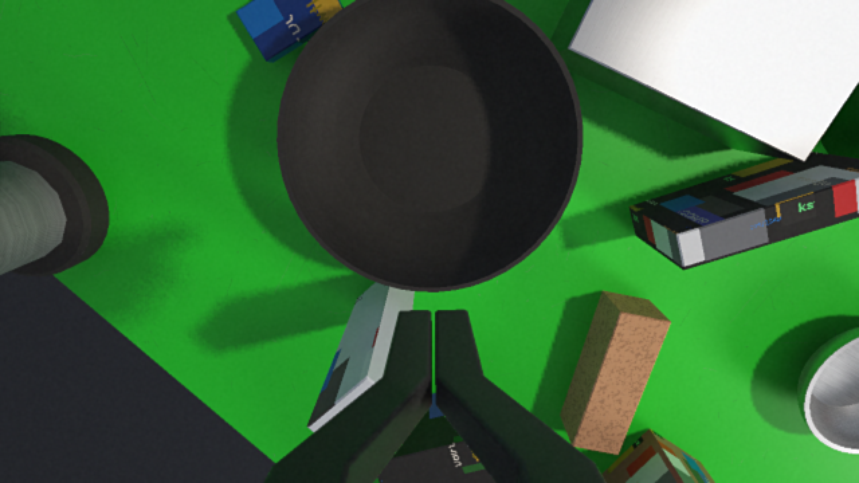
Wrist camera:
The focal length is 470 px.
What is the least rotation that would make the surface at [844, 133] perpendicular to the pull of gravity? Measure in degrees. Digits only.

90

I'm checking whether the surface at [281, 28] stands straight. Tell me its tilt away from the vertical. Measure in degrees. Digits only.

90

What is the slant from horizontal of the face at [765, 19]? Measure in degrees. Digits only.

0

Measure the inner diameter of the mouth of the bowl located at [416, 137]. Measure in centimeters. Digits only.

15

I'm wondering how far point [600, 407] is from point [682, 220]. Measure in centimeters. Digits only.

13

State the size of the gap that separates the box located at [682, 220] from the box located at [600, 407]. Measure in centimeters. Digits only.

4

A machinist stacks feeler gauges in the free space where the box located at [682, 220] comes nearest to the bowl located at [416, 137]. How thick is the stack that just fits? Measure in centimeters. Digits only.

6

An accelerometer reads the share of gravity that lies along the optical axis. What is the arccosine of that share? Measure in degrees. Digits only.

18

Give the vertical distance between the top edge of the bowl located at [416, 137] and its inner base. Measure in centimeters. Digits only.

5

